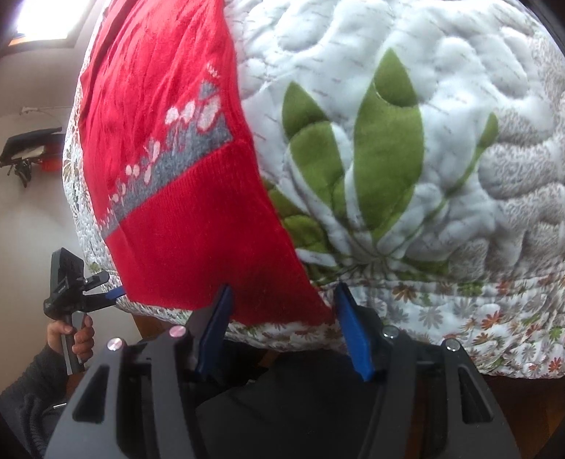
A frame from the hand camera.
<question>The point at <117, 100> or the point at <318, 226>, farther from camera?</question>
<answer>Seen from the camera, of the point at <117, 100> and the point at <318, 226> the further one is the point at <117, 100>.</answer>
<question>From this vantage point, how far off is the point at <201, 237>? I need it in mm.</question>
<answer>By my estimate, the point at <201, 237> is 136 mm from the camera.</answer>
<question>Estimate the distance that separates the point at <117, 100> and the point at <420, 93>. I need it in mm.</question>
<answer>The vector from the point at <117, 100> to the point at <420, 93> has a length of 241 mm.</answer>
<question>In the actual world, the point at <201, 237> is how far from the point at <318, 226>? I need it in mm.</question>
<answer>The point at <318, 226> lies at a distance from the point at <201, 237> of about 78 mm.</answer>
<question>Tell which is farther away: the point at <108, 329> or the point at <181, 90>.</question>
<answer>Between the point at <108, 329> and the point at <181, 90>, the object deeper in the scene is the point at <108, 329>.</answer>
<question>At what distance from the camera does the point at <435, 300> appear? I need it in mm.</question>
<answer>The point at <435, 300> is at a depth of 92 mm.</answer>
